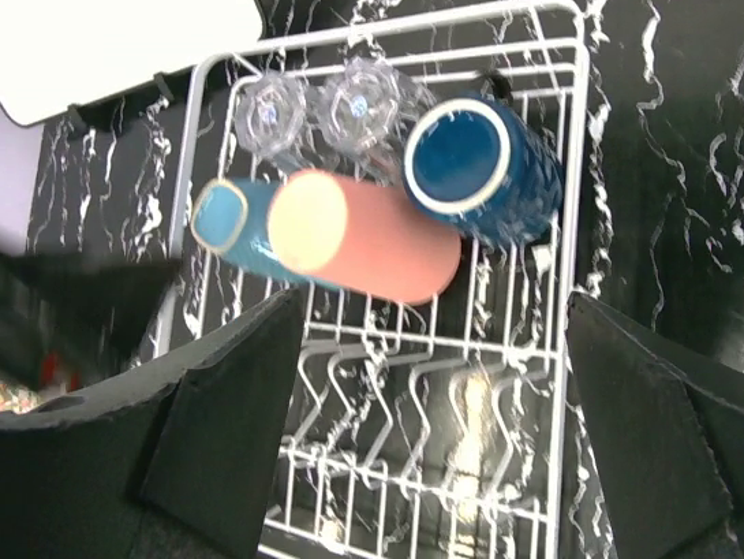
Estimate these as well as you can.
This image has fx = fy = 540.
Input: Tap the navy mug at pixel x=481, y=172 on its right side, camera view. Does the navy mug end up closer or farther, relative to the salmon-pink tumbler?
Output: closer
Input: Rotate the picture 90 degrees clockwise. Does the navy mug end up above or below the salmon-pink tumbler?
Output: below
